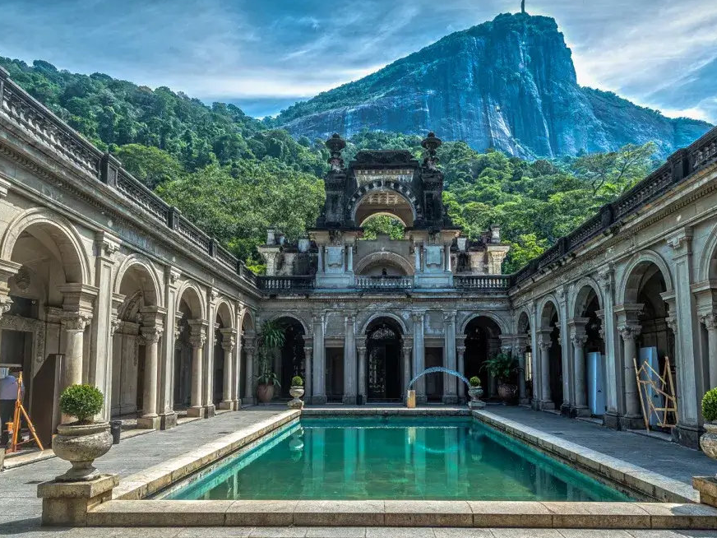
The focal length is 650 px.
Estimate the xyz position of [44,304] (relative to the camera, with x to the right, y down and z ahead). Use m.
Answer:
(-7.05, 0.79, 15.33)

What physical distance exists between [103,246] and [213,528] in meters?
8.08

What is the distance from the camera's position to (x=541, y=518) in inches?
248

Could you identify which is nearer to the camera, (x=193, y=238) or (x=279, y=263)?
(x=193, y=238)

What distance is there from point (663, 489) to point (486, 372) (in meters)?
22.0

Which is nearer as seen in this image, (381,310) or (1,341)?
(1,341)

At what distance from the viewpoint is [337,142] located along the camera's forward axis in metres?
31.5

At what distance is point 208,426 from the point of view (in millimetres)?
16752

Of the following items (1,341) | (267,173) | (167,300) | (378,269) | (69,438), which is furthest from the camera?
(267,173)

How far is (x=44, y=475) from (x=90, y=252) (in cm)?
448

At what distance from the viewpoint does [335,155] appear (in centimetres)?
3110

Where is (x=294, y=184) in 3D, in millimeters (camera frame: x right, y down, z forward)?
(-5012, -6720, 52148)

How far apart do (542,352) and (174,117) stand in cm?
6683

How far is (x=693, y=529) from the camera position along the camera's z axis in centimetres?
609

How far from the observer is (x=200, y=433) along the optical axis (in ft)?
49.0

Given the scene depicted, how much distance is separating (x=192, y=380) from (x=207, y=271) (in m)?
3.20

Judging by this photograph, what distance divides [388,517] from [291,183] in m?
47.9

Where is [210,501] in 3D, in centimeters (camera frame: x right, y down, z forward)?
(-151, 239, 694)

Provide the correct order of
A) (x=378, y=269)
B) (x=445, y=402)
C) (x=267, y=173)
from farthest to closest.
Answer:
(x=267, y=173), (x=378, y=269), (x=445, y=402)

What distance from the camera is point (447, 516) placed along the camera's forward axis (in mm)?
6362

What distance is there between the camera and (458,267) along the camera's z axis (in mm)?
32673

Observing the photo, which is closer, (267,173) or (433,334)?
(433,334)

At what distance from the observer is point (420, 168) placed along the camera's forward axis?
3077 cm
